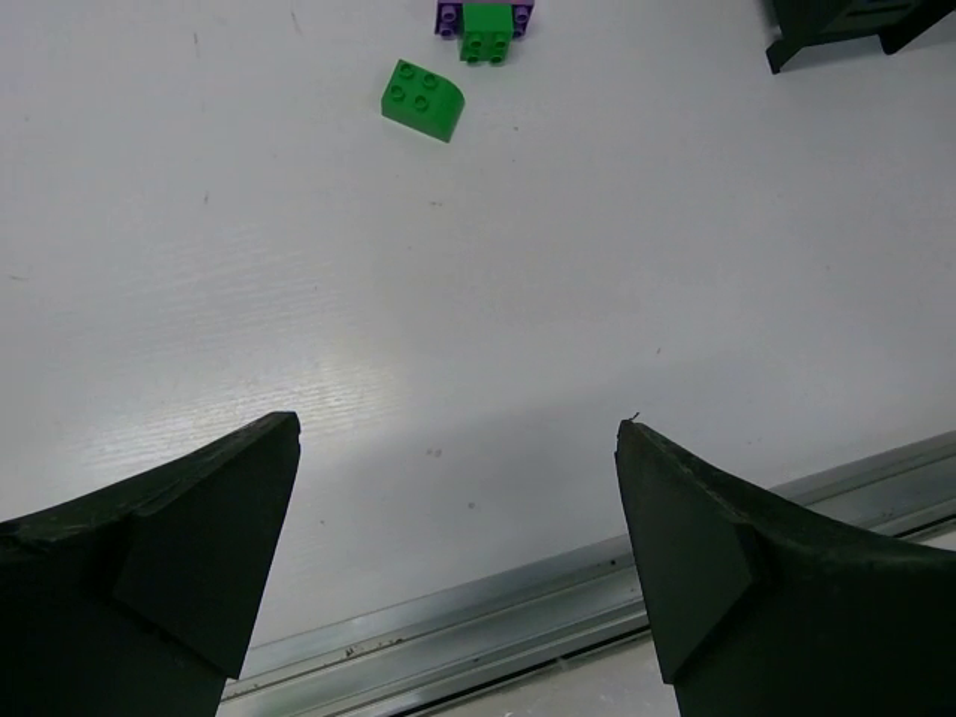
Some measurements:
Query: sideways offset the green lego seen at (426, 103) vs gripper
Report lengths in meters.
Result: 0.029 m to the left, roughly.
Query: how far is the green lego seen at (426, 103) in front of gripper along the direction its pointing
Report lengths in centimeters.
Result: Estimated 27.6 cm.
